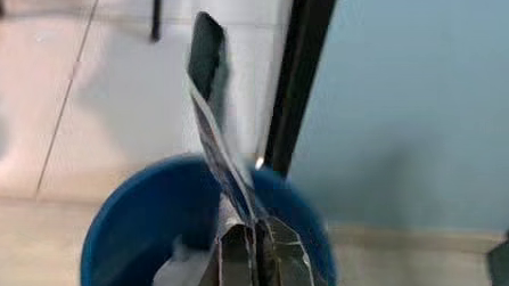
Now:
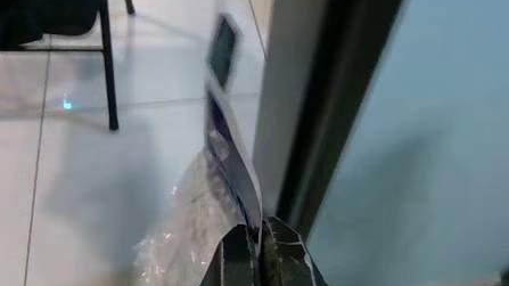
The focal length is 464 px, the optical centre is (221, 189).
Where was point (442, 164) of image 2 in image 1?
[436, 61]
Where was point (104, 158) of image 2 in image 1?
[140, 64]
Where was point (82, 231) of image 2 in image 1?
[107, 125]
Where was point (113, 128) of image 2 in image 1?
[154, 38]
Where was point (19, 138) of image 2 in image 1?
[67, 34]
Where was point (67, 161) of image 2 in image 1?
[106, 61]
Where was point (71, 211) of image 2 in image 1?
[100, 106]
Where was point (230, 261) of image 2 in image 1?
on the gripper
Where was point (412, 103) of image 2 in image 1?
out of view
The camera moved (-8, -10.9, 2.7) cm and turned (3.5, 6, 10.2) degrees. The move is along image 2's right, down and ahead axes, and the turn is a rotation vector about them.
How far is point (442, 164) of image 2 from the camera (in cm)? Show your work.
In image 1: (436, 61)
Lens distortion: small
Corrected for the turn = (436, 61) rotated by (-3.5, -6, -10.2) degrees = (355, 65)
Parallax in y = 65 - 164 = -99 px
Pixels from centre = 65 - 189 = -124 px
Depth = (focal length × move down - pixels from centre × move ahead) / parallax = (464 × (-10.9) - (-124) × 2.7) / (-99) = (-5057.6 - (-334.8)) / (-99) = -4722.8 / (-99) = 47.7 cm
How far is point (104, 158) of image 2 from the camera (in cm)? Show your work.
In image 1: (140, 64)
Lens distortion: small
Corrected for the turn = (140, 64) rotated by (-3.5, -6, -10.2) degrees = (72, 112)
Parallax in y = 112 - 158 = -46 px
Pixels from centre = 112 - 189 = -77 px
Depth = (focal length × move down - pixels from centre × move ahead) / parallax = (464 × (-10.9) - (-77) × 2.7) / (-46) = (-5057.6 - (-207.9)) / (-46) = -4849.7 / (-46) = 105.4 cm
